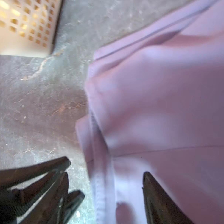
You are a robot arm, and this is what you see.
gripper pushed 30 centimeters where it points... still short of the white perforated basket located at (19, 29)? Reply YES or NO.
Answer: NO
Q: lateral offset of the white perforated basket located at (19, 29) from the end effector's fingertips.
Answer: Left: 0.124 meters
